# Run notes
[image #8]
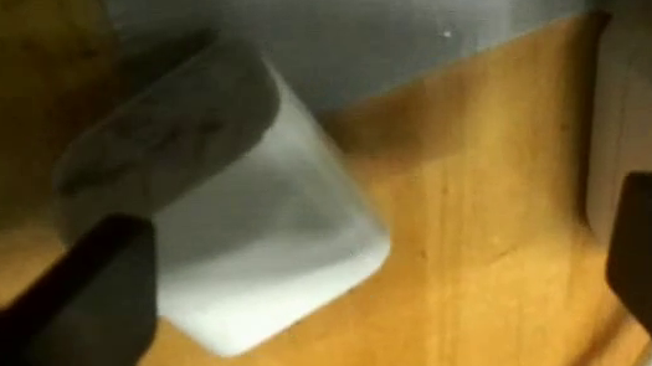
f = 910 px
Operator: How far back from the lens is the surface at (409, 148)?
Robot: 19.2 cm
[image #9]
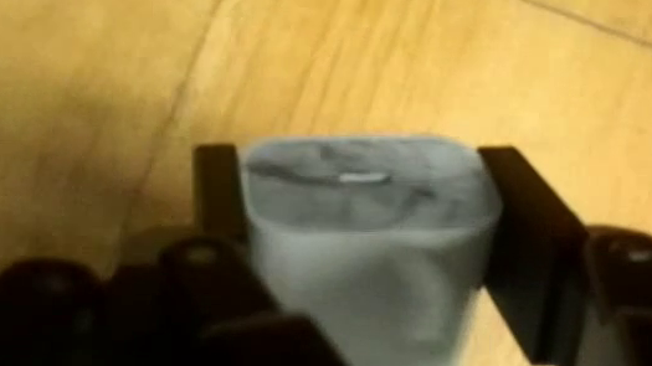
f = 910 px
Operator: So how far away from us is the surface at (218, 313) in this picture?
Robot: 10.9 cm
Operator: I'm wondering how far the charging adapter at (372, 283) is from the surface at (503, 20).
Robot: 17.6 cm
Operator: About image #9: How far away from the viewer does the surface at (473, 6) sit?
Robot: 30.2 cm
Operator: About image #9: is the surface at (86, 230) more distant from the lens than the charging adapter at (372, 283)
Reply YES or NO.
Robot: YES
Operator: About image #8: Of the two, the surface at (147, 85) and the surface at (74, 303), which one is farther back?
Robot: The surface at (147, 85)
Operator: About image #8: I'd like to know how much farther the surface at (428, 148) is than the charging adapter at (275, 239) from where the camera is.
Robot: 4.5 cm
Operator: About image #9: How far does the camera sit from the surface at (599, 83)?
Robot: 30.1 cm
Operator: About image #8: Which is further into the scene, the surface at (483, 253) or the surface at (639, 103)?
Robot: The surface at (483, 253)
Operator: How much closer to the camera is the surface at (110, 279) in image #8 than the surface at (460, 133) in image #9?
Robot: 16.0 cm
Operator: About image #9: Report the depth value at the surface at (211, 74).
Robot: 27.1 cm
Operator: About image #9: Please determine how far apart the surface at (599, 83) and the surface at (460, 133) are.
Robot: 5.1 cm
